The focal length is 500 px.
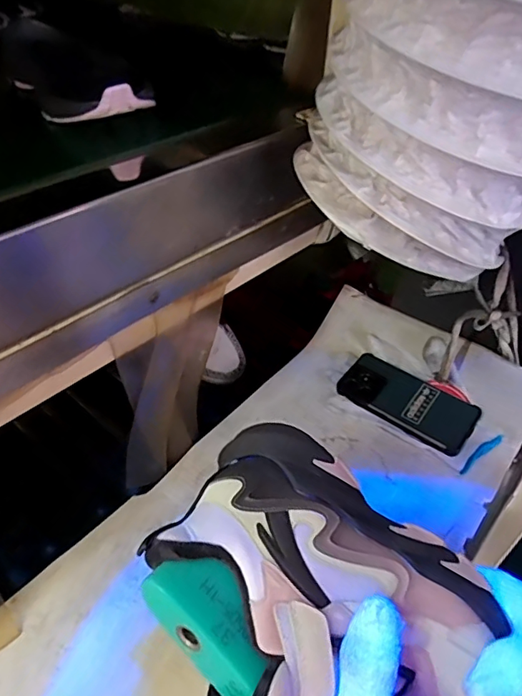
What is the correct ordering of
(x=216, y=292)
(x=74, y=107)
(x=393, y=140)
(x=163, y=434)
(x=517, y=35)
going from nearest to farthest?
(x=517, y=35) → (x=393, y=140) → (x=74, y=107) → (x=216, y=292) → (x=163, y=434)

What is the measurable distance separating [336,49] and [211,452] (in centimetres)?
41.7

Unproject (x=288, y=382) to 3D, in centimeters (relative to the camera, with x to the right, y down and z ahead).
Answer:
(3.6, 4.4, 64.2)

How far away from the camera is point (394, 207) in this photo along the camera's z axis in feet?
1.265

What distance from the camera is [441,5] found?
11.47 inches

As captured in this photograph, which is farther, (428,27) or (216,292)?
(216,292)

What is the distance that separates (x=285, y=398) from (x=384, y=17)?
41.5cm

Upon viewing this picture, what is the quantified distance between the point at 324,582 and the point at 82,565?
0.290 meters

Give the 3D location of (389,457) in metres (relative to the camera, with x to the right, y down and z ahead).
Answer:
(0.153, 0.130, 0.590)

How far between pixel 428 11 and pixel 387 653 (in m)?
0.370

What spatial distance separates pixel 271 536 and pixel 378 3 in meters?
0.343

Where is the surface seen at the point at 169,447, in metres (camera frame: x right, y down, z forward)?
(-0.101, 0.110, 0.548)

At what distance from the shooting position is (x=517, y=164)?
333mm

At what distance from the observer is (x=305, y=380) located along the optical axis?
25.79 inches

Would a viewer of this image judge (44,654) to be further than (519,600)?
Yes

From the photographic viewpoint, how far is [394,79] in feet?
1.102

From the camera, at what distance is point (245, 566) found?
28.6 cm

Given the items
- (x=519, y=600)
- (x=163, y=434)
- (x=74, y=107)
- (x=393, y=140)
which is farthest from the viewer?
(x=163, y=434)

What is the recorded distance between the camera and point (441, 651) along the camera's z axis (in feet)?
0.977

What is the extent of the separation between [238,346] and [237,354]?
0.014 m

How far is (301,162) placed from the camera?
42.6 cm

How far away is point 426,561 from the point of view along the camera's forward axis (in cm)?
31.7

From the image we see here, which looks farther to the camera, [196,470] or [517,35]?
[196,470]
